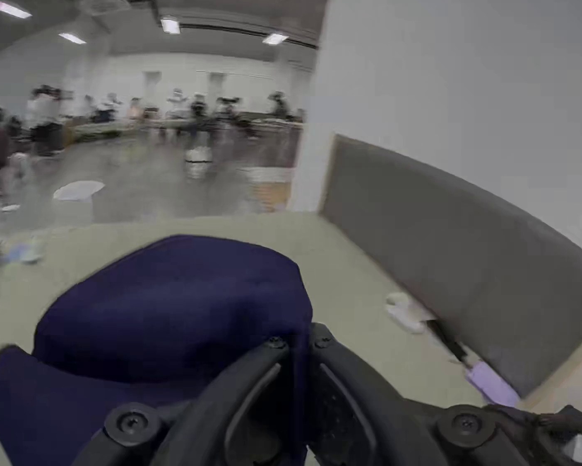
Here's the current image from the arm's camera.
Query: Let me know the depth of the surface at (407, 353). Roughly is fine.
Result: 46 cm
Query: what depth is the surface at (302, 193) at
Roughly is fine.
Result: 140 cm
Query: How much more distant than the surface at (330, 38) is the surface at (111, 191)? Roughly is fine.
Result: 120 cm
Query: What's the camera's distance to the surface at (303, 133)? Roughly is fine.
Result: 136 cm
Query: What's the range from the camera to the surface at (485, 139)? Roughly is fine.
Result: 45 cm
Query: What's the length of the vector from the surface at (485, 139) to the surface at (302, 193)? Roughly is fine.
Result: 105 cm
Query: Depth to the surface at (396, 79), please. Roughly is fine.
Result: 70 cm
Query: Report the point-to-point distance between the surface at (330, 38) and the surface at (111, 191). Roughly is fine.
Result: 268 cm
